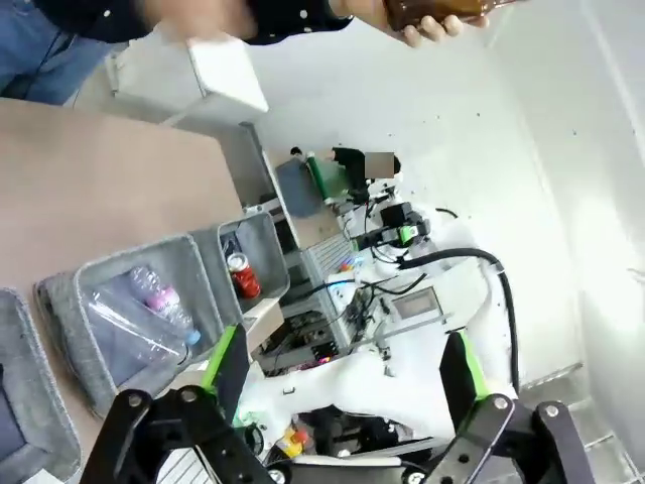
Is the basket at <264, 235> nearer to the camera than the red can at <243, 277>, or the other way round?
red can
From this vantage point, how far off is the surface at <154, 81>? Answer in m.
1.90
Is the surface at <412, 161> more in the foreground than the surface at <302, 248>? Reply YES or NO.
NO.
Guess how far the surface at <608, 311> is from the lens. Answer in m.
2.38
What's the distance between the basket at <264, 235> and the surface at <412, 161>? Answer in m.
2.26
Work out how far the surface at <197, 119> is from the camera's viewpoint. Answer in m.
2.63
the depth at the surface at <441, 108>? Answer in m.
2.74
